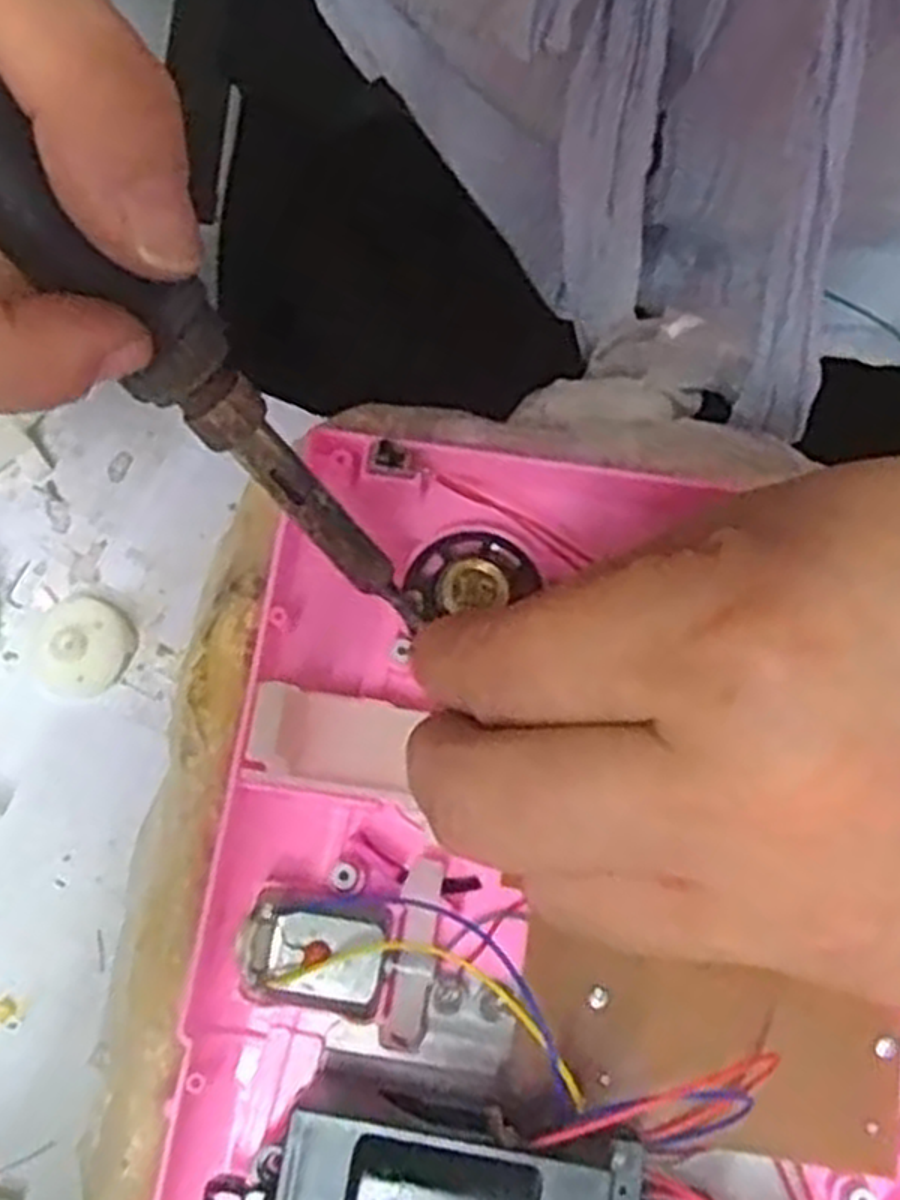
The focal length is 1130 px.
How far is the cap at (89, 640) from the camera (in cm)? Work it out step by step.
Edge pixels: (30, 646), (136, 646)
Actual size: about 2.4 cm
Size in pixels = 136 - 30 = 106 px
Distance from the camera = focal length * actual size / size in pixels = 1130 * 2.4 / 106 = 25.6 cm
